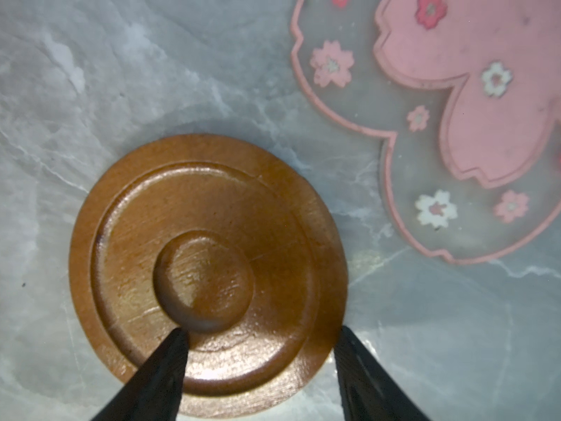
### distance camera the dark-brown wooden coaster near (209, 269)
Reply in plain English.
9.2 centimetres or so.

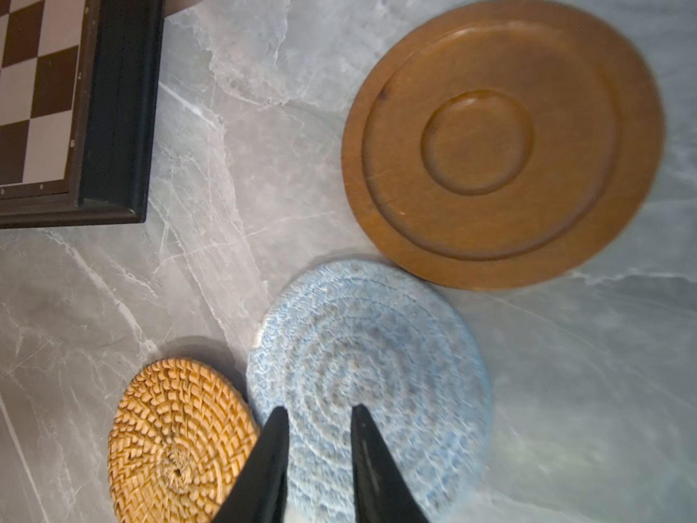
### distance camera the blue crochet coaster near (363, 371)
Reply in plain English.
13.2 centimetres or so.

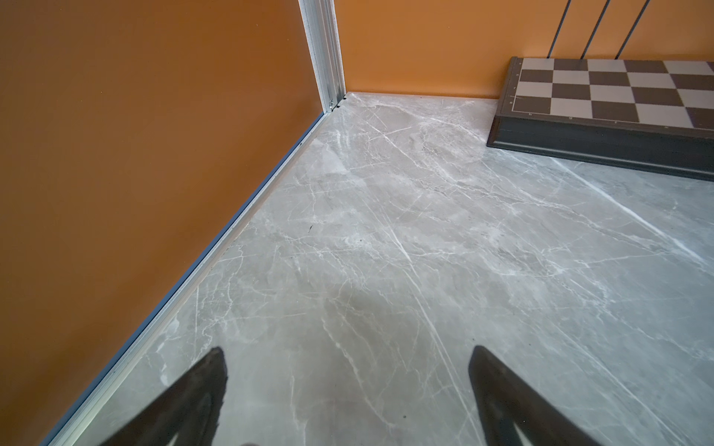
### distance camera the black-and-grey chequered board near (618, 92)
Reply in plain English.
27.2 centimetres or so.

